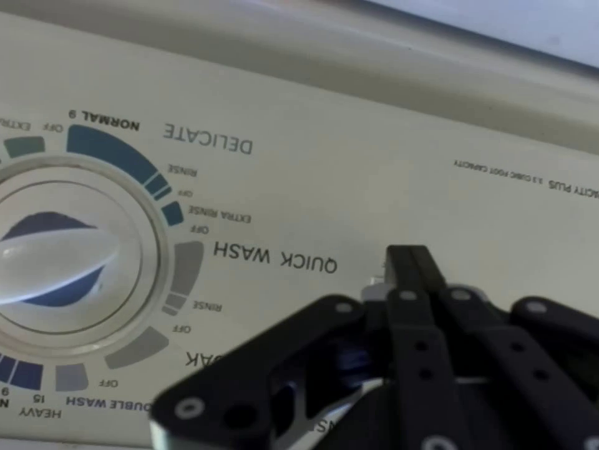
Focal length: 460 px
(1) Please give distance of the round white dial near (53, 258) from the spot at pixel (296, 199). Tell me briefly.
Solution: My estimate is 8.3 cm.
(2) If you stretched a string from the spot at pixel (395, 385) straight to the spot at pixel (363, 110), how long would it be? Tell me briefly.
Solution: My estimate is 12.6 cm.
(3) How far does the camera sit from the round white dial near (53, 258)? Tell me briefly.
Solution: It's 13.5 cm away.
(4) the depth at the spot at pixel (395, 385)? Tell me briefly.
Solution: 8.4 cm.
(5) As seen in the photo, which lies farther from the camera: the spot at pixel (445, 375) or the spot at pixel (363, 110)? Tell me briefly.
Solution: The spot at pixel (363, 110), by depth.
